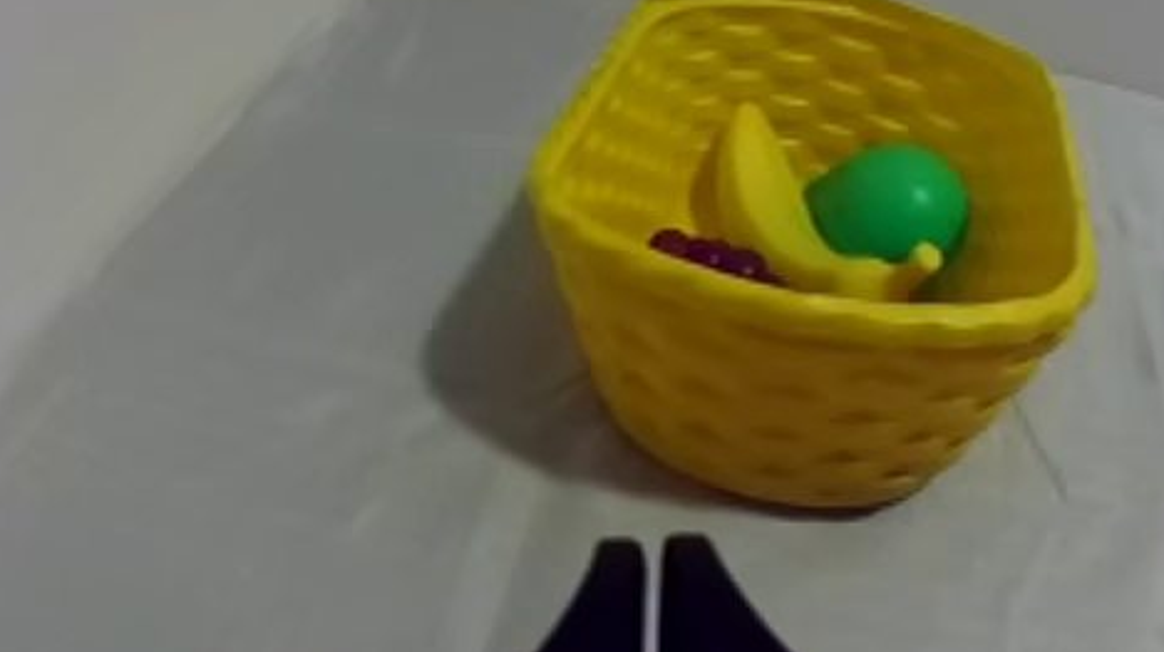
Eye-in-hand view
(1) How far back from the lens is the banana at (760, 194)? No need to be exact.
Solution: 43cm.
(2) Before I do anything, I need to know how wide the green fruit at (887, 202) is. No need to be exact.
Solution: 7cm.
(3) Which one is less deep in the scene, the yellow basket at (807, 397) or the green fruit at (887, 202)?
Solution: The yellow basket.
